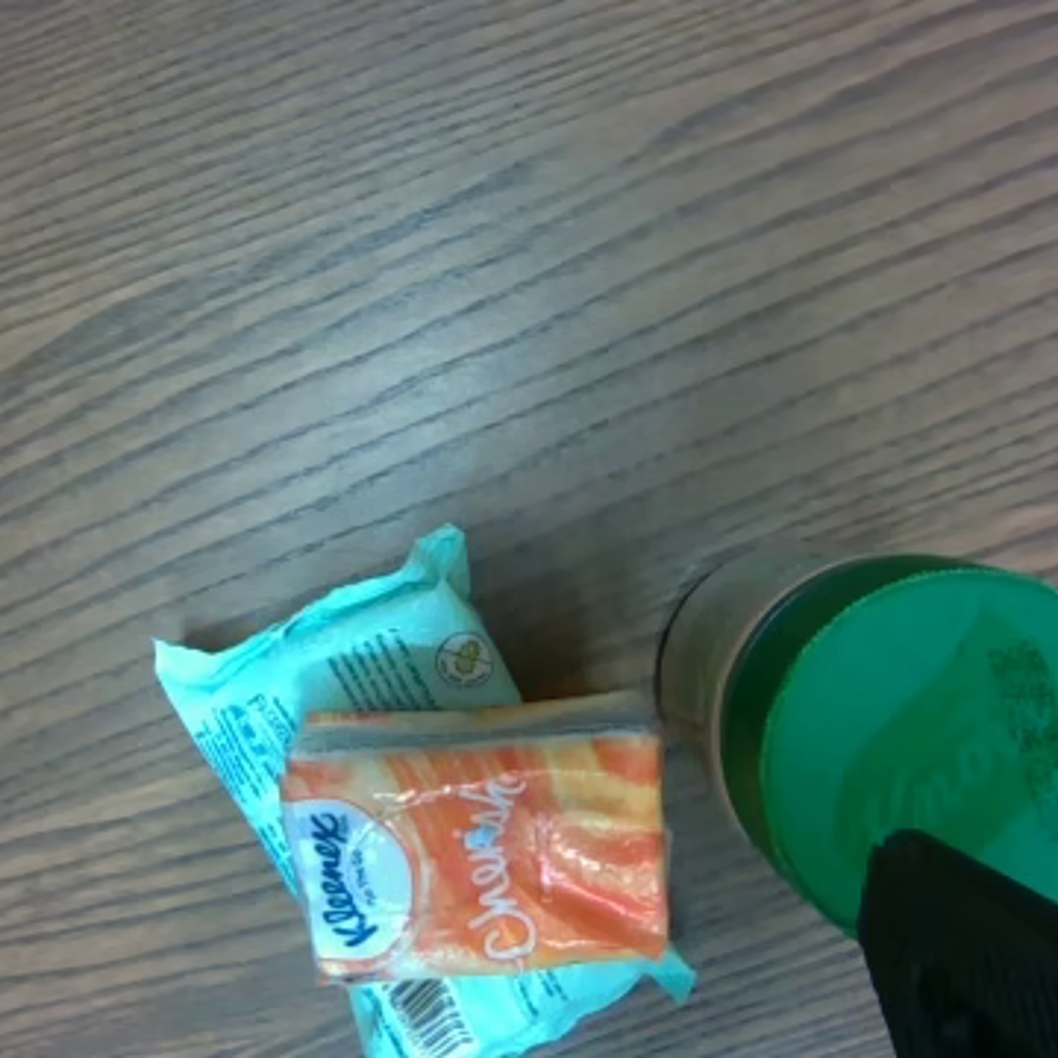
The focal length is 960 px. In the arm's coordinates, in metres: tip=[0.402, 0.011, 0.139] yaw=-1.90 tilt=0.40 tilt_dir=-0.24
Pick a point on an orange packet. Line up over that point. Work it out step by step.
Orange packet: pixel (468, 818)
Going straight down, the gripper lands at: (432, 672)
Offset right in the image ≈ 0.008 m
Offset up in the image ≈ -0.026 m
Image right, in the arm's axes = (cos(yaw), sin(yaw)) = (cos(-1.90), sin(-1.90)) = (-0.323, -0.946)
Image up, in the arm's axes = (-sin(yaw), cos(yaw)) = (0.946, -0.323)
Move = offset right * image right + offset up * image up = 0.008 * (-0.323, -0.946) + (-0.026) * (0.946, -0.323) = (-0.027, 0.001) m
Target = tip + move = (0.402, 0.011) + (-0.027, 0.001) = (0.375, 0.012) m
Length of the move = sqrt((-0.027)^2 + 0.001^2) = 0.027 m
Lined up before moving (within 0.02 m)? 0.027 >= 0.02, so no
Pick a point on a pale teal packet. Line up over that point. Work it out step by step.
Pale teal packet: pixel (383, 648)
Going straight down, the gripper lands at: (432, 672)
Offset right in the image ≈ -0.010 m
Offset up in the image ≈ 0.005 m
Image right, in the arm's axes = (cos(yaw), sin(yaw)) = (cos(-1.90), sin(-1.90)) = (-0.323, -0.946)
Image up, in the arm's axes = (-sin(yaw), cos(yaw)) = (0.946, -0.323)
Move = offset right * image right + offset up * image up = -0.010 * (-0.323, -0.946) + 0.005 * (0.946, -0.323) = (0.008, 0.008) m
Target = tip + move = (0.402, 0.011) + (0.008, 0.008) = (0.410, 0.019) m
Length of the move = sqrt(0.008^2 + 0.008^2) = 0.011 m
Lined up before moving (within 0.02 m)? 0.011 < 0.02, so yes
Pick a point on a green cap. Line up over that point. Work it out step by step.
Green cap: pixel (965, 721)
Going straight down, the gripper lands at: (432, 672)
Offset right in the image ≈ 0.087 m
Offset up in the image ≈ 0.002 m
Image right, in the arm's axes = (cos(yaw), sin(yaw)) = (cos(-1.90), sin(-1.90)) = (-0.323, -0.946)
Image up, in the arm's axes = (-sin(yaw), cos(yaw)) = (0.946, -0.323)
Move = offset right * image right + offset up * image up = 0.087 * (-0.323, -0.946) + 0.002 * (0.946, -0.323) = (-0.026, -0.083) m
Target = tip + move = (0.402, 0.011) + (-0.026, -0.083) = (0.376, -0.072) m
Length of the move = sqrt((-0.026)^2 + (-0.083)^2) = 0.087 m
Lined up before moving (within 0.02 m)? 0.087 >= 0.02, so no
